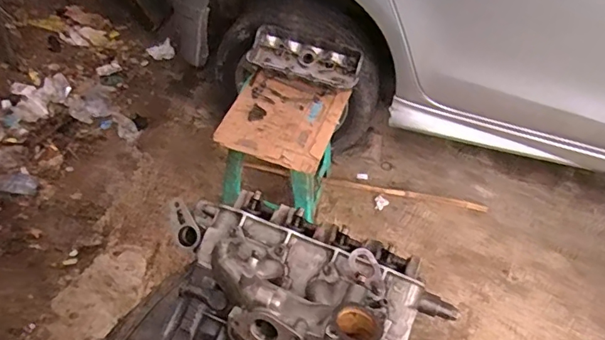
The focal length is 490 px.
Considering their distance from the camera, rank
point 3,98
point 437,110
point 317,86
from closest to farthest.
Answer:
point 317,86 < point 437,110 < point 3,98

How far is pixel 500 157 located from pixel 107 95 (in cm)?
152.3

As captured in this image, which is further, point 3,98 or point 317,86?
point 3,98

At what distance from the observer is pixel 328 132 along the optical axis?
130.7cm

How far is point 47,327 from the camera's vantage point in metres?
1.343

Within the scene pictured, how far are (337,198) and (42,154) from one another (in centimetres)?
101.1

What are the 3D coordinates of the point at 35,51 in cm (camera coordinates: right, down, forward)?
(-99.9, -44.5, 181.7)

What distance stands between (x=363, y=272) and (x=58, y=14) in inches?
72.84

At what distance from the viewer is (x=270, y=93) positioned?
1.360m

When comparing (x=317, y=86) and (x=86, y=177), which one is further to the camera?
(x=86, y=177)

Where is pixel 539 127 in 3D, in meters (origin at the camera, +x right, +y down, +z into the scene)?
(0.701, -0.127, 1.436)

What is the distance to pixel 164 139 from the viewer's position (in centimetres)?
179.0

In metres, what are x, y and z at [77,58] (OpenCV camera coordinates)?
(-0.896, -0.444, 1.934)

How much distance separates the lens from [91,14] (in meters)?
2.031

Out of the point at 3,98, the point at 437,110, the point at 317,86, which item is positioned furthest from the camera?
the point at 3,98

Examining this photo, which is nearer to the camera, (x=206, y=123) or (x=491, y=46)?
(x=491, y=46)

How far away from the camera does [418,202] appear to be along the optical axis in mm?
1687

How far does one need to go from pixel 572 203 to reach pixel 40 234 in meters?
1.795

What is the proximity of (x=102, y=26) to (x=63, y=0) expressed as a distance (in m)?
0.168

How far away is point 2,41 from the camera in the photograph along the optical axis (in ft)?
5.656

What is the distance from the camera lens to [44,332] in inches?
52.48

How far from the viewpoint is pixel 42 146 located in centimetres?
165.2

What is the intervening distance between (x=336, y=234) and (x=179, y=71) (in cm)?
144.1
